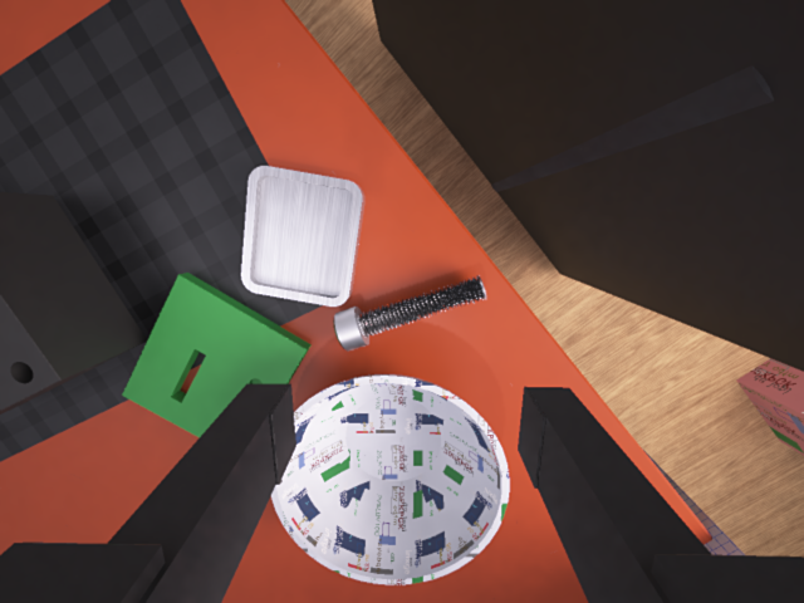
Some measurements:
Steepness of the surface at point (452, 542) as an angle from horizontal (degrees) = 64
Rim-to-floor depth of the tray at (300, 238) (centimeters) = 0.8
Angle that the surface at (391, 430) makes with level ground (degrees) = 0
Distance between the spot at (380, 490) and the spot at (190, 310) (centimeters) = 21.8
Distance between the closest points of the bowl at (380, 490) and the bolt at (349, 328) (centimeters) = 2.4
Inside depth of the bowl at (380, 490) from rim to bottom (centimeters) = 5.8
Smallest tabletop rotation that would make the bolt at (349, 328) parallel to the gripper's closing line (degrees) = 19
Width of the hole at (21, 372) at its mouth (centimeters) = 1.5
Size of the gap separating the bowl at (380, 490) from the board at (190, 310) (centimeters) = 3.6
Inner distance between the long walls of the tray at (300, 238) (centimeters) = 7.0
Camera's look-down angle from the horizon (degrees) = 77
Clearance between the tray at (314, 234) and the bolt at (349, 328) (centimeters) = 0.5
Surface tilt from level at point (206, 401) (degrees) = 0
